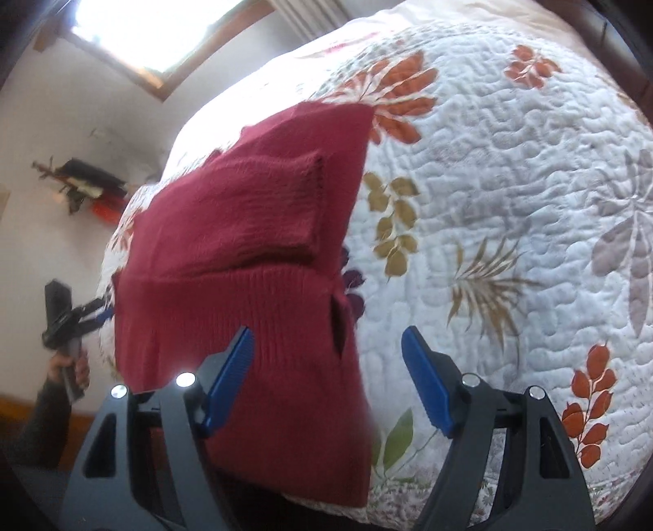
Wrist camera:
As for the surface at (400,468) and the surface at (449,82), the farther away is the surface at (449,82).
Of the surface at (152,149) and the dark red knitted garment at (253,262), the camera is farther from the surface at (152,149).
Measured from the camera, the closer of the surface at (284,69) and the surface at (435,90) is the surface at (435,90).
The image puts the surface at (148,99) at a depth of one thousand five hundred sixty-four millimetres.
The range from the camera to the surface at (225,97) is one thousand fifty-two millimetres.
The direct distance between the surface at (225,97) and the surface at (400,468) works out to one thousand five hundred fifty-one millimetres.
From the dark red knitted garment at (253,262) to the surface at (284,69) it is one thousand forty-four millimetres.
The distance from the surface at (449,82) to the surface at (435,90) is twenty-three millimetres.
